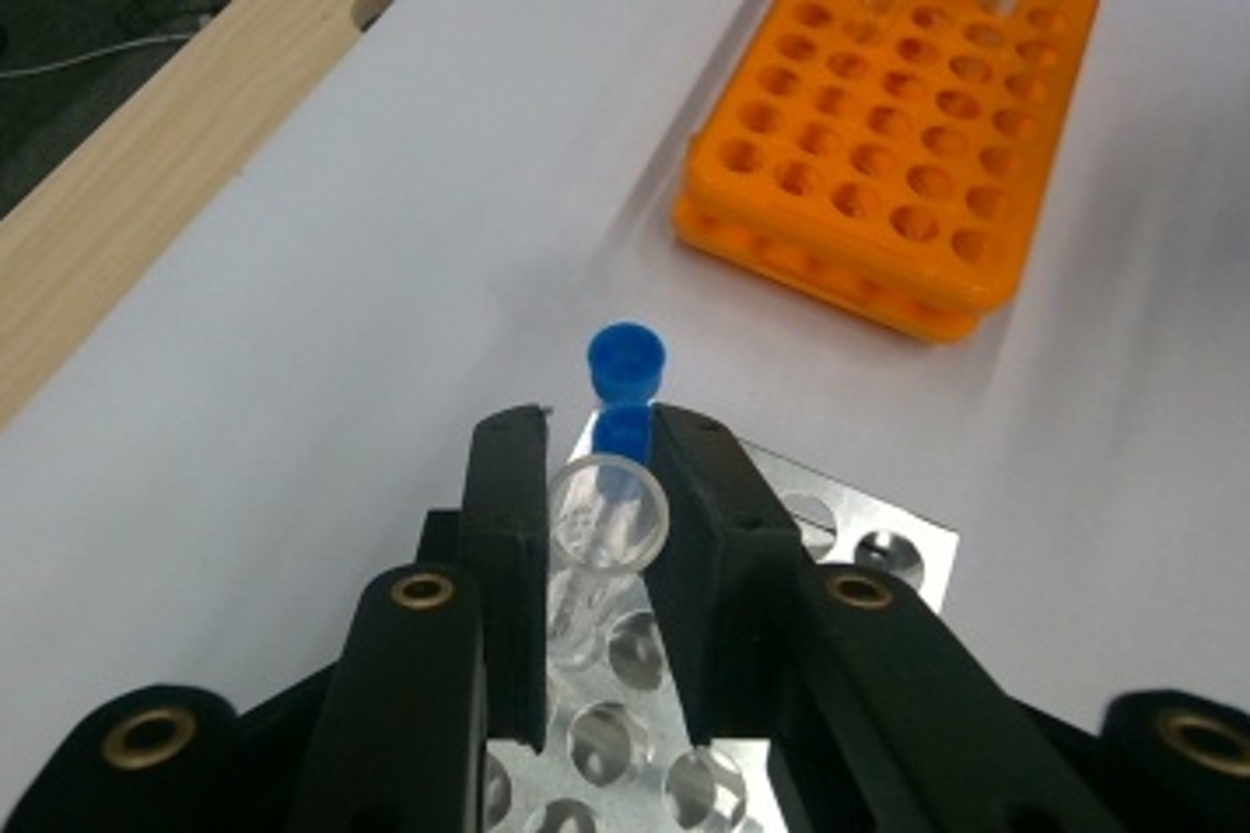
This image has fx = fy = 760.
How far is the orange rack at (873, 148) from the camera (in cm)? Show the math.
True size ≈ 12.4 cm
Edge pixels: (725, 89), (1045, 180)
Size in pixels = √((1045 - 725)² + (180 - 89)²) = 333 px
Distance = focal length × true size / size in pixels = 760 × 12.4 / 333 = 28.3 cm
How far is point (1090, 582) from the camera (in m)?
0.27
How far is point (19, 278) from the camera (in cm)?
34.2
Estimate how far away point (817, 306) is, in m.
0.31
